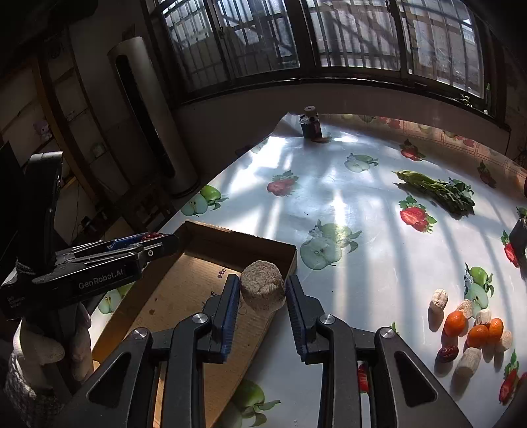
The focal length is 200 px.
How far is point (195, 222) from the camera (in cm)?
31.7
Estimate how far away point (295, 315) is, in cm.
8.6
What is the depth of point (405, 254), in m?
0.231
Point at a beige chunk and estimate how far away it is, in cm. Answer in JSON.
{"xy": [262, 290], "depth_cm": 10.7}
